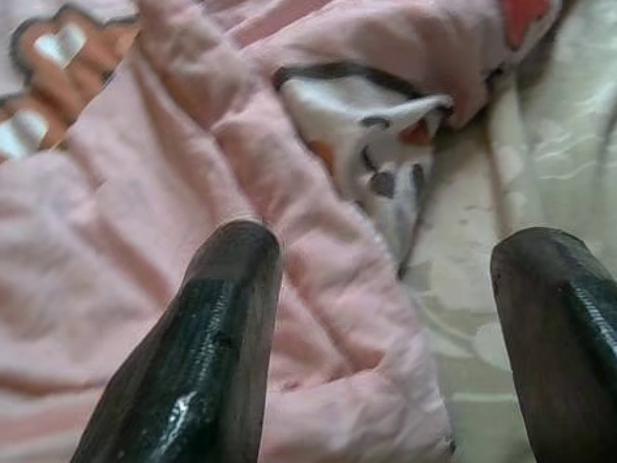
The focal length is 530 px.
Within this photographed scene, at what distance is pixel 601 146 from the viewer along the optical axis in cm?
32.7

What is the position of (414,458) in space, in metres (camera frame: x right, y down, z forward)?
(0.043, 0.092, 0.210)

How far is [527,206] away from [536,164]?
5.4 cm

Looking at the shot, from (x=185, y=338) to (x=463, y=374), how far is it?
21.6 cm

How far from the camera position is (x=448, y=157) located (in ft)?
1.075

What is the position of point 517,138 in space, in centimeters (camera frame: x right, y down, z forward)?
(13.1, -5.8, 31.8)

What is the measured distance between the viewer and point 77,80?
1.253 ft

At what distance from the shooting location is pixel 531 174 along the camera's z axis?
301 millimetres

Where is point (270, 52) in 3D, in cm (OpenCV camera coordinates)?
(-2.2, -10.3, 30.4)

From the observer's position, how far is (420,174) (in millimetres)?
299

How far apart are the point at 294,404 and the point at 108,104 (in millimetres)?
226

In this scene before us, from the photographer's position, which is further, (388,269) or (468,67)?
(468,67)

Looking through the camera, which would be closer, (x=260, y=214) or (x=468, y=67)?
(x=260, y=214)

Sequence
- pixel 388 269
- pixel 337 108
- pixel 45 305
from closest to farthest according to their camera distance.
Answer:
1. pixel 45 305
2. pixel 388 269
3. pixel 337 108

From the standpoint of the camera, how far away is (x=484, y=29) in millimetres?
315

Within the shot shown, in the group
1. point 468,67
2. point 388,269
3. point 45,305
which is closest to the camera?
point 45,305

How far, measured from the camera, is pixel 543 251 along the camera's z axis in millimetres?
86

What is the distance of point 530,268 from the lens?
0.279 ft

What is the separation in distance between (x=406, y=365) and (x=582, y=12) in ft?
1.129

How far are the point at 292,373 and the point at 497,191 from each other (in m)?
0.171

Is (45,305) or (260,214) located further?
(260,214)

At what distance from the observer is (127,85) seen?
13.23 inches

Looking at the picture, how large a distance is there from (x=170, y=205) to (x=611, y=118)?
0.952ft
